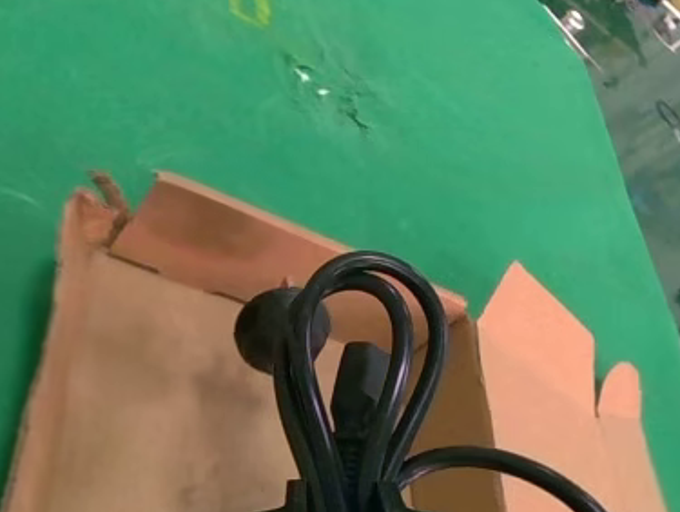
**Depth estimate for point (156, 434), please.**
283 mm

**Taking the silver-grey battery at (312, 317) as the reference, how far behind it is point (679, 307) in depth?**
Not in view

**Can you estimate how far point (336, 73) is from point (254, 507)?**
309 mm

